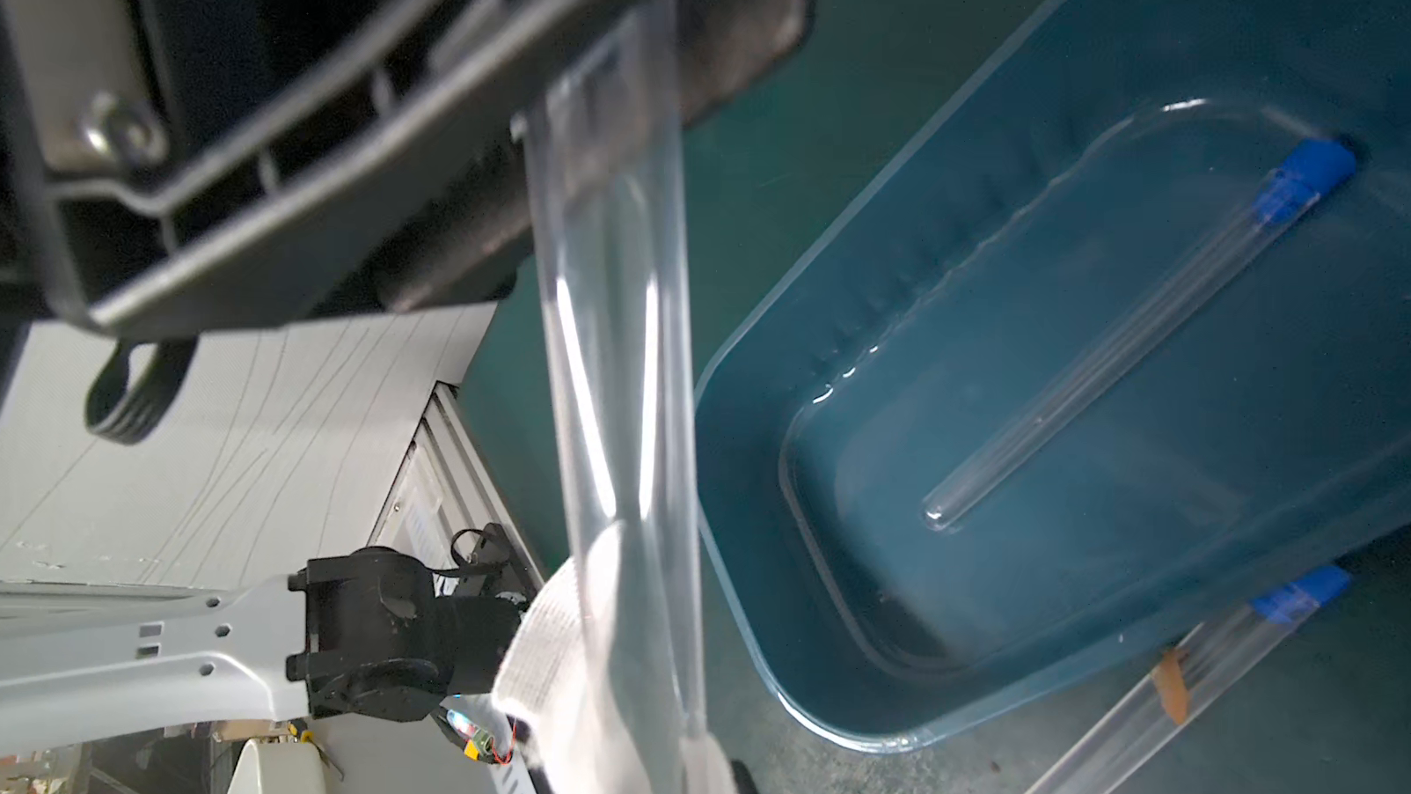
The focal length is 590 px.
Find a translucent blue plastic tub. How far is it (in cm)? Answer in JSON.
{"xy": [743, 424], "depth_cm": 27.5}
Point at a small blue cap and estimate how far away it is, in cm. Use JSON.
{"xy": [1305, 174], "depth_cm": 18.1}
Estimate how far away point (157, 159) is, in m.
0.055
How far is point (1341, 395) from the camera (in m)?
0.173
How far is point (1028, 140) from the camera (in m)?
0.219
